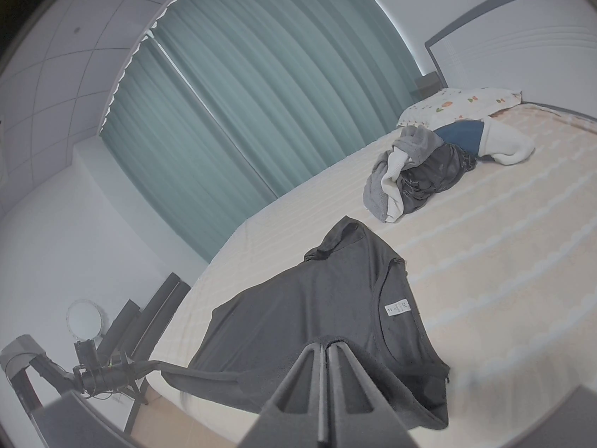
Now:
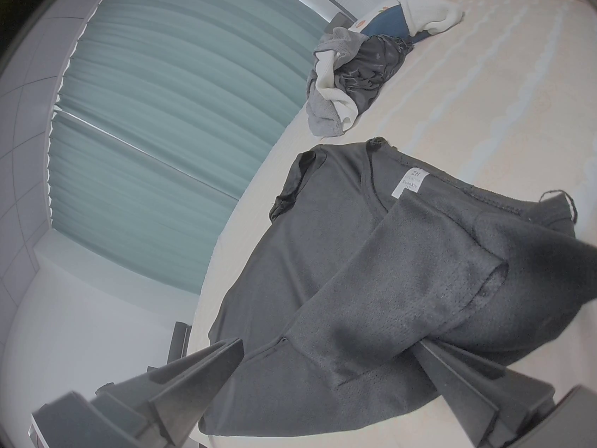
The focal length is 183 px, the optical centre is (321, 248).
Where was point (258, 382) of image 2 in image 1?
[254, 371]
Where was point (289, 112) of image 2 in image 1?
[353, 141]
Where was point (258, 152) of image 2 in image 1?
[311, 164]
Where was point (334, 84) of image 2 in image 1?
[396, 183]
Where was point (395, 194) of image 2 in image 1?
[386, 309]
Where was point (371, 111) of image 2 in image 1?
[411, 218]
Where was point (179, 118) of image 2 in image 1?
[256, 103]
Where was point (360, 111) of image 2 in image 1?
[404, 212]
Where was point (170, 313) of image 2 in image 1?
[170, 263]
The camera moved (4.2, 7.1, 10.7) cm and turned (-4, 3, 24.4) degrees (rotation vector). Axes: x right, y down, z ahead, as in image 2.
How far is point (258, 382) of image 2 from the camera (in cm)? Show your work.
Same point in image 1: (254, 371)
Lens distortion: too large to triangulate
Depth by eye ≈ 19.4 cm
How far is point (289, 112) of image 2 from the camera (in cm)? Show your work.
Same point in image 1: (353, 141)
Lens distortion: too large to triangulate
Depth by eye ≈ 126.8 cm
